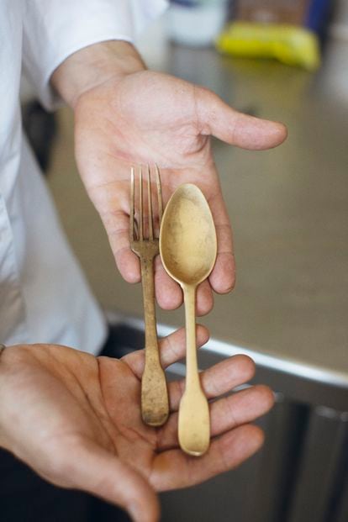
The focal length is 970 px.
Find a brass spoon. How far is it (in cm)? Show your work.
Pixel: (190, 271)
Edge pixels: (187, 183), (195, 453)
Apparent size = sqrt((195 - 187)**2 + (453 - 183)**2) = 270 px
Real size ~ 19.1 cm
Depth = focal length * real size / apparent size = 970 * 19.1 / 270 = 68.6 cm
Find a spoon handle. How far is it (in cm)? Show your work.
Pixel: (193, 389)
Edge pixels: (188, 285), (195, 455)
Apparent size = sqrt((195 - 188)**2 + (455 - 285)**2) = 170 px
Real size ~ 10.7 cm
Depth = focal length * real size / apparent size = 970 * 10.7 / 170 = 61.1 cm
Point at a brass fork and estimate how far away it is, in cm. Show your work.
Pixel: (147, 256)
Edge pixels: (139, 168), (155, 425)
Apparent size = sqrt((155 - 139)**2 + (425 - 168)**2) = 257 px
Real size ~ 16.8 cm
Depth = focal length * real size / apparent size = 970 * 16.8 / 257 = 63.4 cm
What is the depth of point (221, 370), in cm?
62.2
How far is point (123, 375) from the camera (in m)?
0.635
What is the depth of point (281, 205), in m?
0.928
